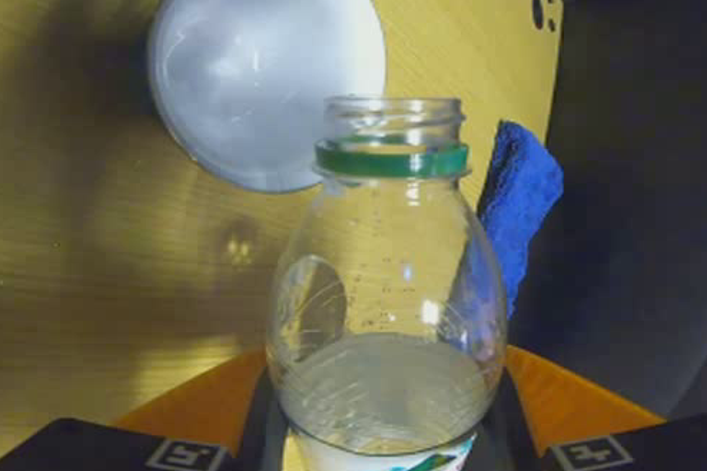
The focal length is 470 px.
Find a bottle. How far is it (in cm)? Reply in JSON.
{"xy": [389, 312], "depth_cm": 9.8}
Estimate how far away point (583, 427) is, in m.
0.09
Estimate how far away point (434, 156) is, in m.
0.10
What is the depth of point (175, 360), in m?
0.16
